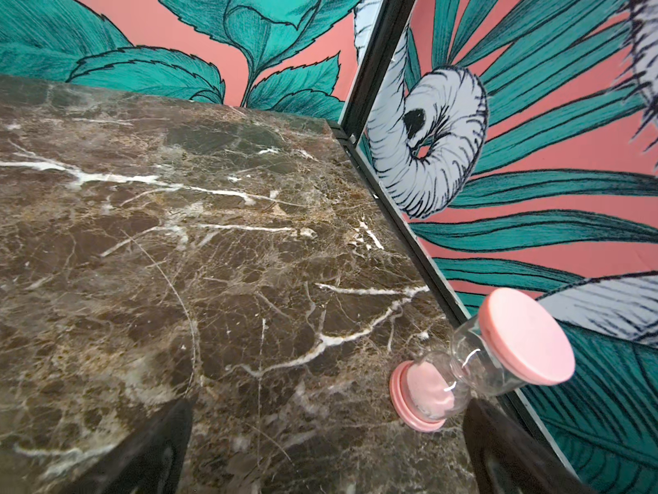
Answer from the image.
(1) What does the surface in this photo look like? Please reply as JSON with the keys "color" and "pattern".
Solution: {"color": "dark brown", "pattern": "marble-like with white and tan veins"}
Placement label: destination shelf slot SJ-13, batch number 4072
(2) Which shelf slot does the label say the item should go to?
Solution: Slot SJ-13
(3) What is the depth value of pixel x=575, y=176? Answer in centimeters. Round it. Answer in a sentence.
Solution: As far as I can tell, pixel x=575, y=176 is 24 centimetres from the camera.
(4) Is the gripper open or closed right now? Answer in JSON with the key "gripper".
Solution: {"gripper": "open"}
(5) If I'm looking through this camera, how far away is the pink hourglass @ x=485, y=363? Answer in centimeters. Round it. Answer in a sentence.
Solution: The distance from the camera to the pink hourglass @ x=485, y=363 comes out to 13 centimetres.
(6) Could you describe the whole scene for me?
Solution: A small sand timer with pink ends stands on a dark brown, marble-like surface with pale veins. Behind it are panels printed with teal leaves and a curled, black-and-white elephant-like trunk on a coral pink background. Two dark, blurry gripper fingers poke in at the bottom of the view.
